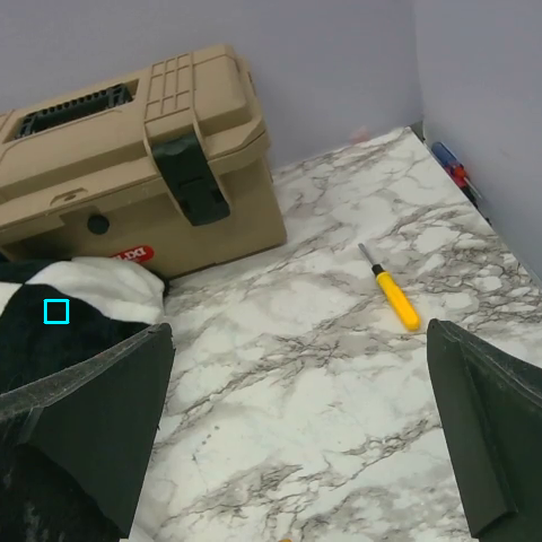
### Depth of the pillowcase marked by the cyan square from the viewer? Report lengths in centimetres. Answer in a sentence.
Relative to the camera, the pillowcase marked by the cyan square sits at a depth of 42.6 cm.

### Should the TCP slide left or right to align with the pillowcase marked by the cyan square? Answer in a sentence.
To grasp the pillowcase marked by the cyan square, the jaws have to slide left.

